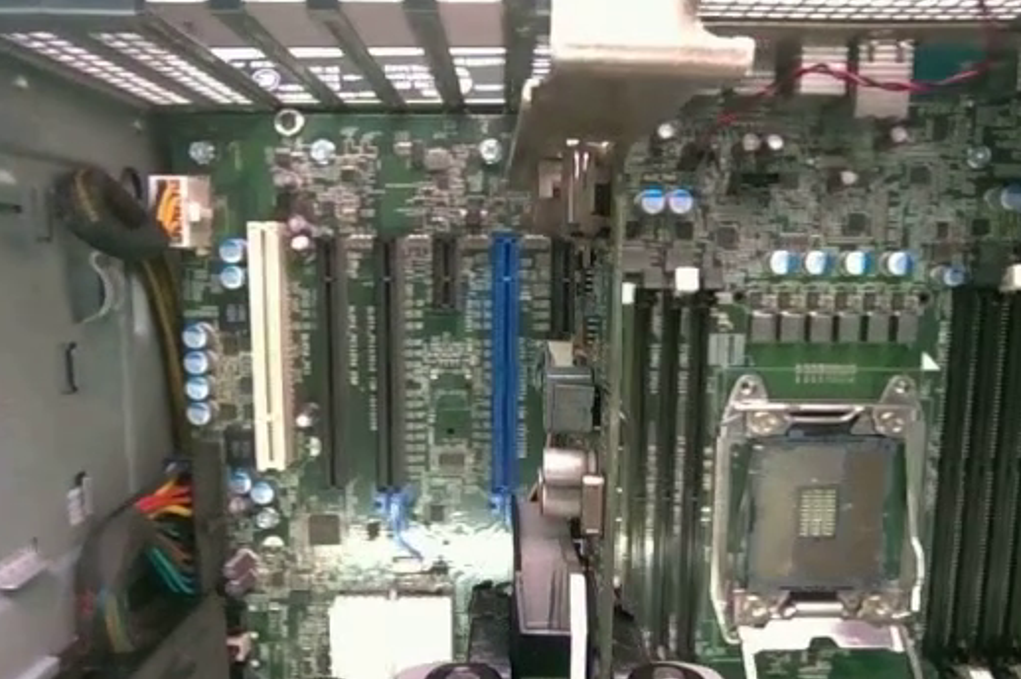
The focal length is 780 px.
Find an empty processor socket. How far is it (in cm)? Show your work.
Pixel: (820, 522)
Opposite edges: (815, 635), (819, 398)
Apparent size = sqrt((819 - 815)**2 + (635 - 398)**2) = 237 px
Physical size ~ 8.7 cm
Distance = focal length * physical size / apparent size = 780 * 8.7 / 237 = 28.6 cm
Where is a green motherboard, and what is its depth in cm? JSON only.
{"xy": [443, 441], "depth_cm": 28.1}
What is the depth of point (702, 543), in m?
0.286
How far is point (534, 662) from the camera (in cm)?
11.8
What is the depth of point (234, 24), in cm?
17.2
